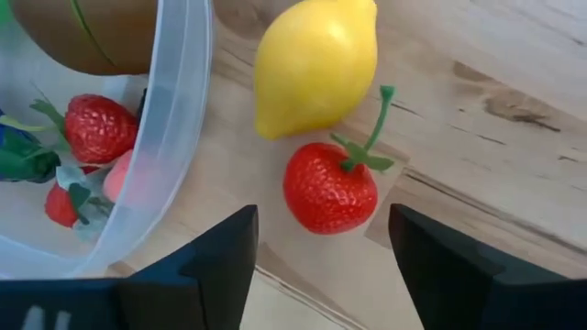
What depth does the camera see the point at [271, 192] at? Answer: About 15.1 centimeters.
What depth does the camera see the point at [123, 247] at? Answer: About 11.4 centimeters.
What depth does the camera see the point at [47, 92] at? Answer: About 16.6 centimeters.
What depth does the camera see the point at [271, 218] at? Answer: About 15.4 centimeters.
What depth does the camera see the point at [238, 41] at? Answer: About 14.0 centimeters.
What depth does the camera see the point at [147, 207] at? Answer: About 10.8 centimeters.
